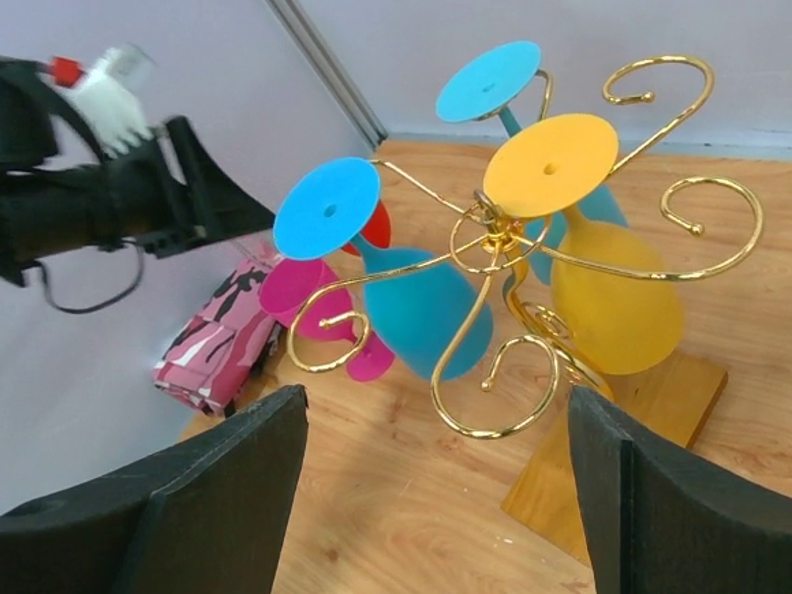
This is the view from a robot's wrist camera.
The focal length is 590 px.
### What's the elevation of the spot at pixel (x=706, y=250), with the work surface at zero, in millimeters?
Around 0 millimetres

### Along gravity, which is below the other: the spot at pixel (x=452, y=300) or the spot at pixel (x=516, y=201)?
The spot at pixel (x=452, y=300)

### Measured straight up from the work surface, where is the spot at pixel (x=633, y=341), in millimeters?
Around 200 millimetres

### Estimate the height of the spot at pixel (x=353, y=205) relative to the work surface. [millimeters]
Around 340 millimetres

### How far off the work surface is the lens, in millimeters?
Around 532 millimetres

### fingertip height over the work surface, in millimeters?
Around 414 millimetres

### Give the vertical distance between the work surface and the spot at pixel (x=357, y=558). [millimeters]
Around 0 millimetres

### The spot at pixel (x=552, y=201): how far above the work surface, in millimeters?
Around 322 millimetres

